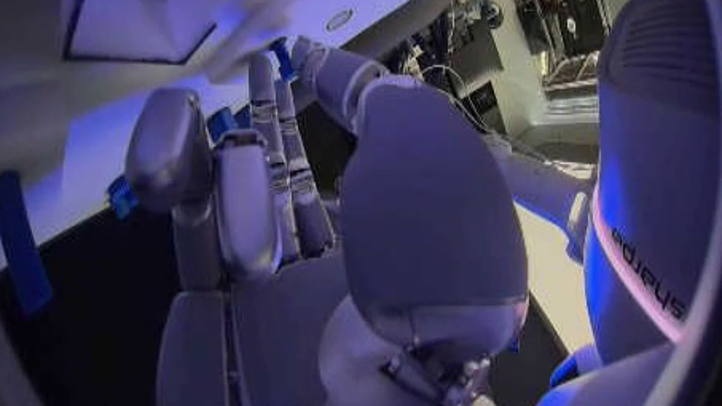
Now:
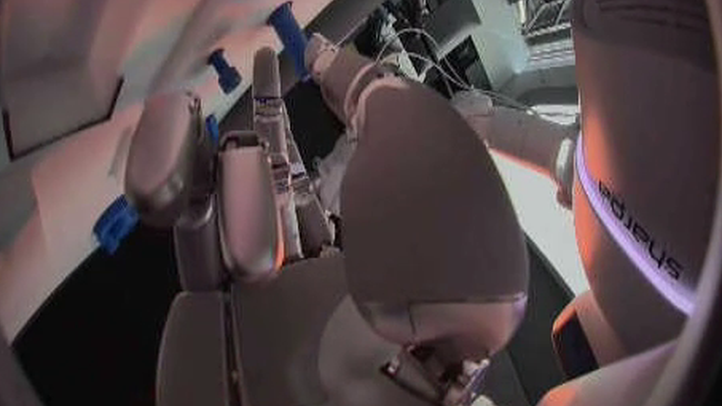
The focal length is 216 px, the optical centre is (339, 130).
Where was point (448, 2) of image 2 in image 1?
[472, 44]
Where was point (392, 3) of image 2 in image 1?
[421, 37]
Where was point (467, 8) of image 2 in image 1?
[491, 53]
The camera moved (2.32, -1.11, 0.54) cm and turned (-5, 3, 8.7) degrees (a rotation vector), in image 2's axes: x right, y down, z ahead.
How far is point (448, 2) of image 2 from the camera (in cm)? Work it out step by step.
In image 1: (472, 44)
Lens distortion: too large to triangulate
Depth by eye ≈ 135.5 cm
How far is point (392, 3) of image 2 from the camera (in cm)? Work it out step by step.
In image 1: (421, 37)
Lens distortion: too large to triangulate
Depth by eye ≈ 70.2 cm
